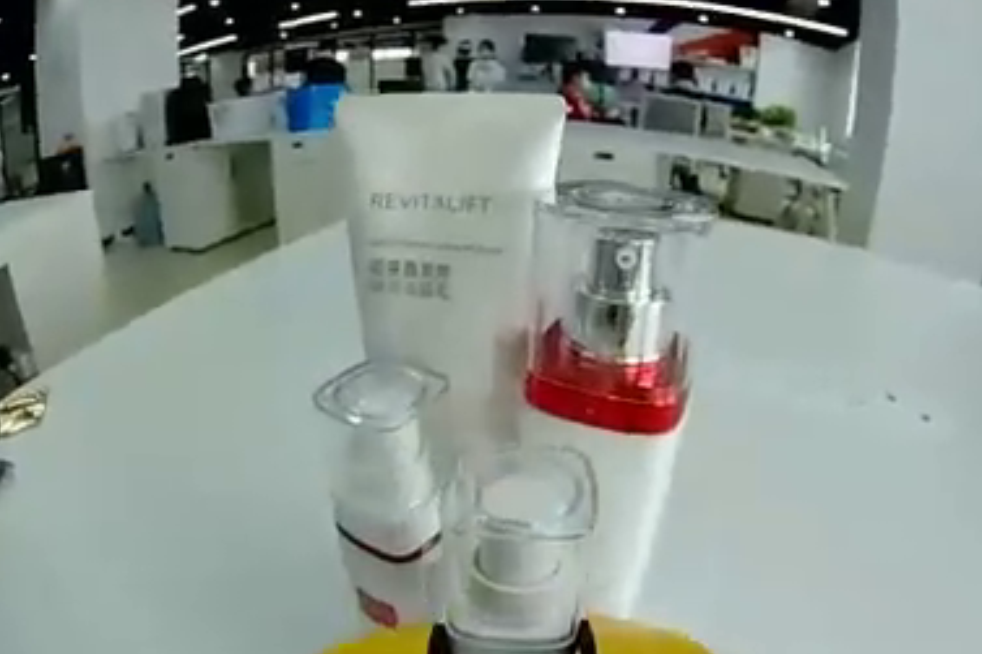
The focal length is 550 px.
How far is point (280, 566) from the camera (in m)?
0.226
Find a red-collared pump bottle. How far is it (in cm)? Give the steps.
Location: (605, 392)
Opposite edges: (528, 387), (685, 408)
Size in pixels = √((685 - 528)² + (408 - 387)²) = 158 px
True size ≈ 3.5 cm
Distance from the camera = focal length × true size / size in pixels = 550 × 3.5 / 158 = 12.2 cm
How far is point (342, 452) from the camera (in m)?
0.129
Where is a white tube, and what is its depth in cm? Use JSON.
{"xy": [449, 170], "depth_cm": 12.2}
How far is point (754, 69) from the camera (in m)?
4.749
